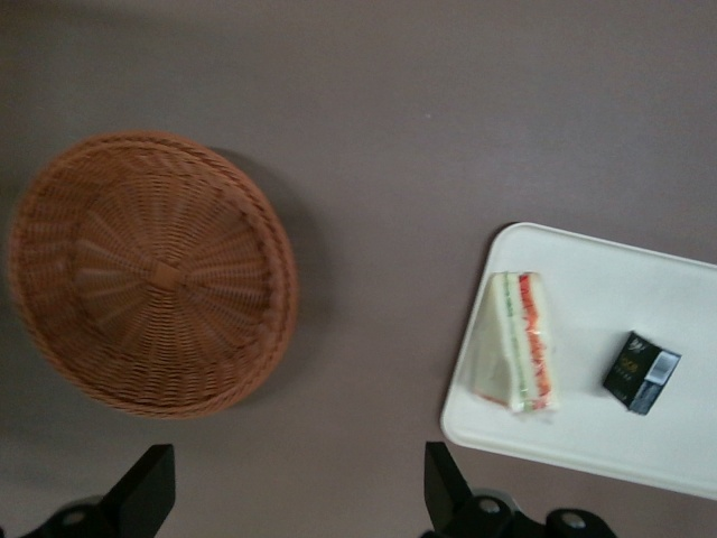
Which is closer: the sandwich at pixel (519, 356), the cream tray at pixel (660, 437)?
the sandwich
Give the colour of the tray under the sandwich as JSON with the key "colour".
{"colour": "white"}
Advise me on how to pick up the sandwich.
Grip it gently by its sides so the soft bread and filling don't get squashed.
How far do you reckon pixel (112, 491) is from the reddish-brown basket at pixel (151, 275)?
39.9 centimetres
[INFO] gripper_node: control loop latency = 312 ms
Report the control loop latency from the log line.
312 ms
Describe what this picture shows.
A round wicker basket sits on a plain surface beside a pale tray holding a wrapped-looking sandwich wedge and a small dark box, with black gripper parts at the bottom edge.
